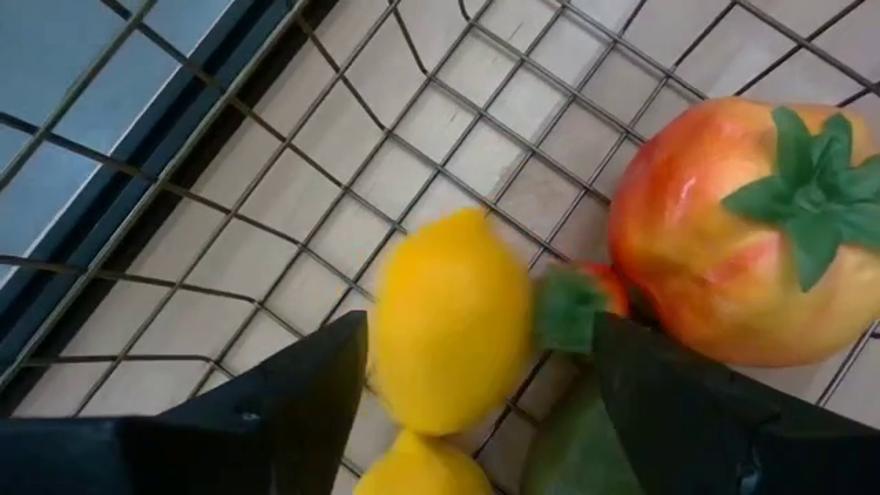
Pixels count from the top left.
gripper translation to the orange tomato @ x=736, y=234 ... Right 62 millimeters / up 22 millimeters / forward 7 millimeters.
